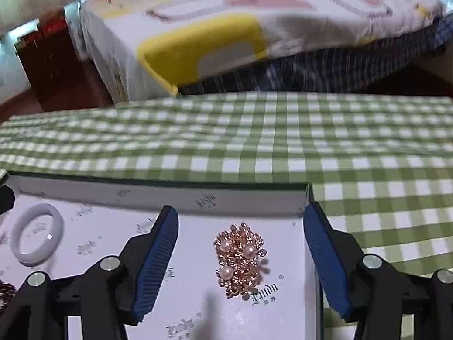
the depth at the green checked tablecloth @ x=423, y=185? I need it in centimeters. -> about 20 centimeters
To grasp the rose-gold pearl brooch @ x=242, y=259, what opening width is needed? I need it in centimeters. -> about 3 centimeters
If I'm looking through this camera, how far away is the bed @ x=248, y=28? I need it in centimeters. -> about 42 centimeters
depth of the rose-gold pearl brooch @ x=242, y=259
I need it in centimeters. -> about 16 centimeters
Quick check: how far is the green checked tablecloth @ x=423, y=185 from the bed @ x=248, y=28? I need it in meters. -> about 0.36 meters
